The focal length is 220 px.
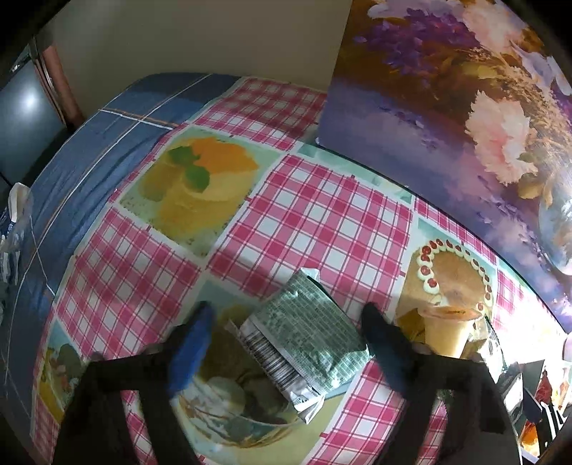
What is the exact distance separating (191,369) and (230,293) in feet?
0.209

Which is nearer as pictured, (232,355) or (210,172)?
(232,355)

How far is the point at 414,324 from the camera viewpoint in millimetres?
128

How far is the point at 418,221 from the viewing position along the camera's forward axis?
0.161 metres

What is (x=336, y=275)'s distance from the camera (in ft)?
0.463

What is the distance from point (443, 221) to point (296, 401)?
0.620ft

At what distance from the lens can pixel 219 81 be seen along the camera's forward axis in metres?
0.249

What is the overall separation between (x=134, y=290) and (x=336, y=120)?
211 millimetres

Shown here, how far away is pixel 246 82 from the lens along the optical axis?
24.4 centimetres

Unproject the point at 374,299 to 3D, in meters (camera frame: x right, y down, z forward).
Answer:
(0.060, 0.036, 0.135)

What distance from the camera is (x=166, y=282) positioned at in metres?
0.134

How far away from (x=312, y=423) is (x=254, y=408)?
0.124ft

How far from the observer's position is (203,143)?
0.189m

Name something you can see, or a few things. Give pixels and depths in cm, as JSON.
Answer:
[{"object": "silver-green snack packet", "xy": [304, 340], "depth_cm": 9.9}]

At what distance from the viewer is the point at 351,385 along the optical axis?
0.369 ft

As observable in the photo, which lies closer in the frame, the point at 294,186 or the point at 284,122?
the point at 294,186

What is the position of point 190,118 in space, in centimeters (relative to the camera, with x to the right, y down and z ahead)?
(-11.1, -14.8, 20.8)

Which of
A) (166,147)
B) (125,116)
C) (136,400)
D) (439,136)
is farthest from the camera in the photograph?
(125,116)
